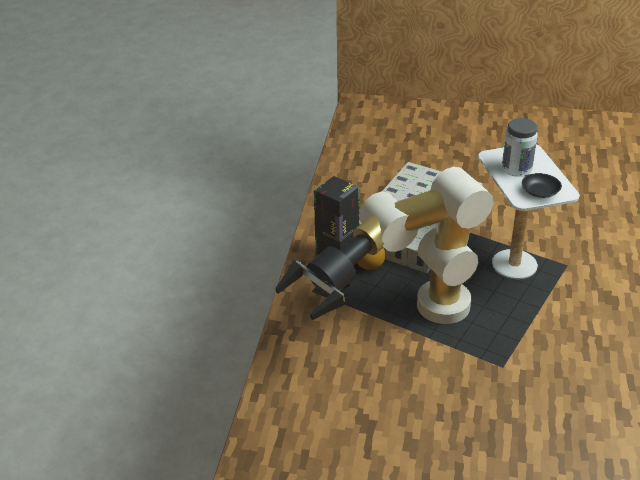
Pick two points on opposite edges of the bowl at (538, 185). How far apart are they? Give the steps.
Physical span ≈ 7.7 cm
Edges: (522, 185), (561, 185)
Span in the image = 561 - 522 = 39 px
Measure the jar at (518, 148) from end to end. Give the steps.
Physical span ≈ 11.6 cm
Edges: (515, 175), (523, 118)
Span in the image = sqrt((523 - 515)^2 + (175 - 118)^2) = 58 px
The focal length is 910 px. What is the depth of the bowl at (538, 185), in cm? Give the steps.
Depth = focal length * physical span / span in the image = 910 * 7.7 / 39 = 179.7 cm
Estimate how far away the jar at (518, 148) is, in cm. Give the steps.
Depth = focal length * physical span / span in the image = 910 * 11.6 / 58 = 182.0 cm
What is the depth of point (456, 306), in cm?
189.5
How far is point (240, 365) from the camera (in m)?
2.666
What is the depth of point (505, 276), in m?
2.013
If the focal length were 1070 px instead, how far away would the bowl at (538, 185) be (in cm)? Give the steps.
Depth = focal length * physical span / span in the image = 1070 * 7.7 / 39 = 211.3 cm
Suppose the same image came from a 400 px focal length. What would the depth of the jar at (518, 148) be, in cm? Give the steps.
Depth = focal length * physical span / span in the image = 400 * 11.6 / 58 = 80.0 cm
